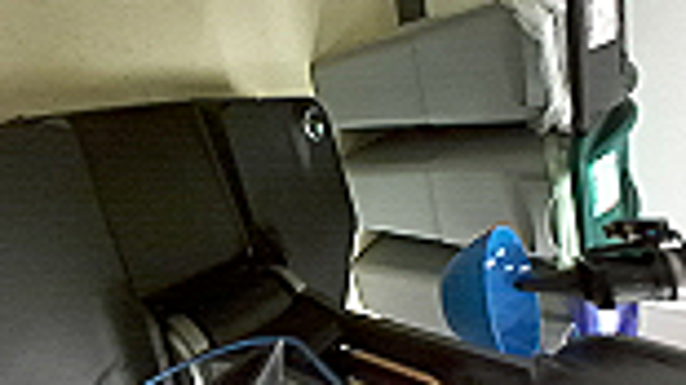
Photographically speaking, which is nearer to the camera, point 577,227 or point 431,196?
point 577,227

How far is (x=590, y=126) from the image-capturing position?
73.1cm

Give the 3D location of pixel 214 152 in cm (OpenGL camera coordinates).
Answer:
(-19.6, 6.1, -61.3)

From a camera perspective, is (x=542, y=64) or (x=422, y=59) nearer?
(x=542, y=64)

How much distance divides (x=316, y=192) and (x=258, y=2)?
57.0 cm

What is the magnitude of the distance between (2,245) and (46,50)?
0.426 meters

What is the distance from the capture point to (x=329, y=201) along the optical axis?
731mm

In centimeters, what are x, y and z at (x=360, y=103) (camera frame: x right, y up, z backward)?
(4.7, 23.4, -105.9)

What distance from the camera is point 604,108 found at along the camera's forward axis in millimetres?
748

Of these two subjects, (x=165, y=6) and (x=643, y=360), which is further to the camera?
(x=165, y=6)

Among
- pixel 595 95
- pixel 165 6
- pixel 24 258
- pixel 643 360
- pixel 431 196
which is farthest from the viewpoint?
pixel 431 196

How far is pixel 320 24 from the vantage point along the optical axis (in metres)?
1.152

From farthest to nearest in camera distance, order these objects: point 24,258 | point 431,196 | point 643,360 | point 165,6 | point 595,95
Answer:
1. point 431,196
2. point 165,6
3. point 595,95
4. point 24,258
5. point 643,360

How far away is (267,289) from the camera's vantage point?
515 mm

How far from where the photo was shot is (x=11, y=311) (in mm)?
402

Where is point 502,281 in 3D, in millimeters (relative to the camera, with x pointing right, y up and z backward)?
(212, -118, -537)

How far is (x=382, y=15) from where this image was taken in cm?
138.4

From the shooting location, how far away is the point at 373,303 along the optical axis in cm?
131.2

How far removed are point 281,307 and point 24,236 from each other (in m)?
0.284

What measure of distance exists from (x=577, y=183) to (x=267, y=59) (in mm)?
745

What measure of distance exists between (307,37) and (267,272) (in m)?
0.773

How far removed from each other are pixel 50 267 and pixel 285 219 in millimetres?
317

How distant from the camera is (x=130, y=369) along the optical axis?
45.9cm
